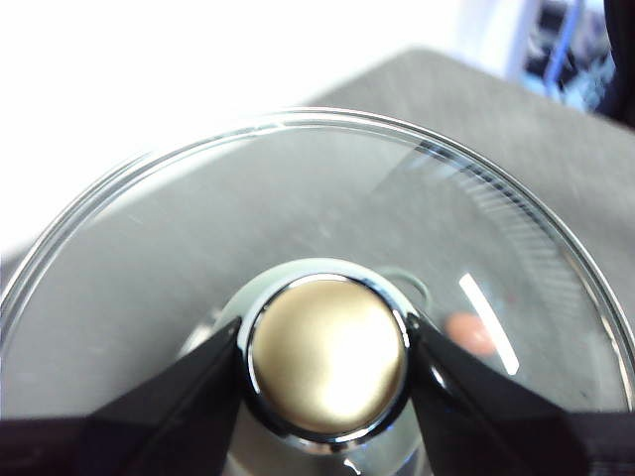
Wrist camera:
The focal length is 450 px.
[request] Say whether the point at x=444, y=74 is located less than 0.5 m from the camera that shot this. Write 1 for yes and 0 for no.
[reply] 0
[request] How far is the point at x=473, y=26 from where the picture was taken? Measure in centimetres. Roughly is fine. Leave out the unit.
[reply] 119
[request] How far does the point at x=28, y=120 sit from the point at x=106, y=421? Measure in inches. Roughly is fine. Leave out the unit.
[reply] 25
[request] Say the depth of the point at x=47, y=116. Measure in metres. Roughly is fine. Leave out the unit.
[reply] 0.58
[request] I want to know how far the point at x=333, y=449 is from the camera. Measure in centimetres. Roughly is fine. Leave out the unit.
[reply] 10
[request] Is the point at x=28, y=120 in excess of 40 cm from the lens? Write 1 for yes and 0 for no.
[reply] 1
